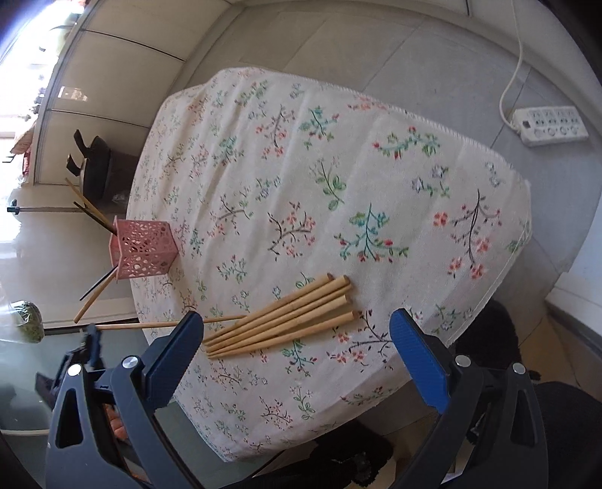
Which is further into the scene, pixel x=385, y=258 or pixel x=231, y=415?
=> Pixel x=231, y=415
Distance of pixel x=351, y=427 from the lens (inches)?
=> 16.6 in
I want to know how far pixel x=455, y=331 is from pixel x=207, y=296. Measure in inches.
=> 10.9 in
what is distance of pixel x=415, y=348 to the camera
Measure in inches.
=> 3.2 in
How far back from the lens is pixel x=207, y=296 (inches)?
=> 11.2 in
For this image, determine the depth of pixel x=258, y=366. Measure in inches.
=> 9.2 in
Estimate depth: pixel x=455, y=331. Measure in inches.
=> 5.2 in
Length of the straight line joining pixel x=231, y=415 and pixel x=258, y=366 (inches)?
=> 5.4 in
